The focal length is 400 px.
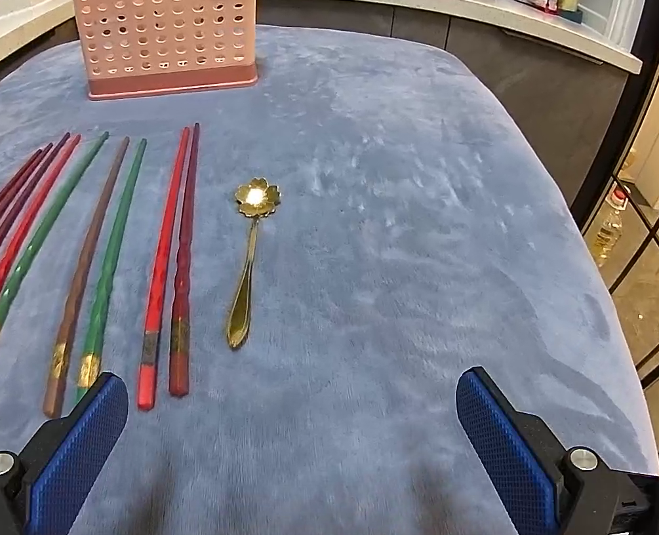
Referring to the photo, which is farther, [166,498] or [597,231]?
[597,231]

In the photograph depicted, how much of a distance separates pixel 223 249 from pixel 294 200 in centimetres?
6.3

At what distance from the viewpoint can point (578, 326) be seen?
22.1 cm

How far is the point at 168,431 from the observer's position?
0.159 m

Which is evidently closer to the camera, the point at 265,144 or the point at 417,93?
the point at 265,144

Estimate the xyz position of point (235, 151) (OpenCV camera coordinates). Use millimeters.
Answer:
(-72, -91, 301)

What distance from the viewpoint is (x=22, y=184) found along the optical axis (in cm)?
25.3

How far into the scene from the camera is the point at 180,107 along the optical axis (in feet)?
1.138

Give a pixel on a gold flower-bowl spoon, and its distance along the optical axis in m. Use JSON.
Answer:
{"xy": [250, 256], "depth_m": 0.232}

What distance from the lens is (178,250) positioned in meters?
0.224

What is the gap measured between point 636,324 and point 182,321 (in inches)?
64.48

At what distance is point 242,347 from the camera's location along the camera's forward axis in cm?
19.2

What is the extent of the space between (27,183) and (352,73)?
0.359m

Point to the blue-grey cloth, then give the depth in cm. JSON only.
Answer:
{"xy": [391, 229], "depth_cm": 25.7}

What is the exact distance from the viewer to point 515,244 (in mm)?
263

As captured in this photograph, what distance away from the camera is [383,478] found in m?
0.157

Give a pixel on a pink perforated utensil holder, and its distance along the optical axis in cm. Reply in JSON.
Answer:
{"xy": [164, 29], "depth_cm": 31.8}

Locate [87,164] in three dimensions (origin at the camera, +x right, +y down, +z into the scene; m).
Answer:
(-0.191, -0.082, 0.275)

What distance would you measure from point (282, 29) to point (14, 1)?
0.697 meters

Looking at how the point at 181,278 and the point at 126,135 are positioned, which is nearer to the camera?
the point at 181,278
